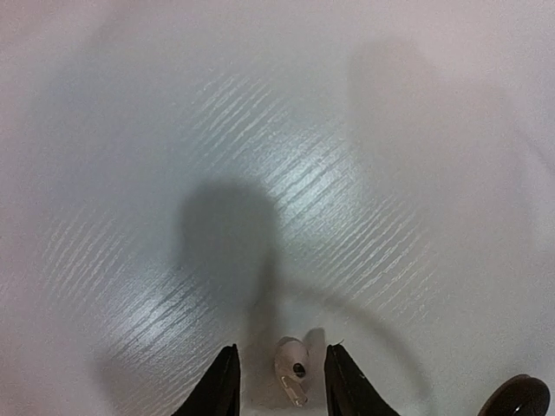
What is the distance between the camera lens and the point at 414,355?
112 millimetres

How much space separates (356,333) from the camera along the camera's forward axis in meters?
0.111

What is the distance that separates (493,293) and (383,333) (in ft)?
0.204

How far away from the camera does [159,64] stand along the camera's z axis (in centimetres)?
11.0

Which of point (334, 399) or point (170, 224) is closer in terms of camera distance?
point (334, 399)

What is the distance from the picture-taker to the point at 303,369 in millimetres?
104

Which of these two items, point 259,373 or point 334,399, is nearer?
point 334,399

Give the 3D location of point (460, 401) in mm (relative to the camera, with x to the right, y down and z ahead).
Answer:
(96, 103, 113)

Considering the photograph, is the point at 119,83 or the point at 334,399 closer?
the point at 334,399

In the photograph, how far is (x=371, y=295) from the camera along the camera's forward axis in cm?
11.1

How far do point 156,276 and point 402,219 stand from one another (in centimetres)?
10.1

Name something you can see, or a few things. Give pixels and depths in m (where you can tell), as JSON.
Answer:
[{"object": "earbud", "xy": [292, 368], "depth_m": 0.104}, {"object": "black round case", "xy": [520, 398]}]

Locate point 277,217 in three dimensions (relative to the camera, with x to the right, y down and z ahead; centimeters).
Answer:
(0.0, 0.4, 11.1)

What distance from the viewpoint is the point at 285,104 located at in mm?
111

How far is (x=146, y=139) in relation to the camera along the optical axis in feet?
0.358

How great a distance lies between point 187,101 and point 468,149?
12.5cm

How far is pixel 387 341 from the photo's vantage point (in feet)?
0.365

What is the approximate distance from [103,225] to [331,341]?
0.105 m
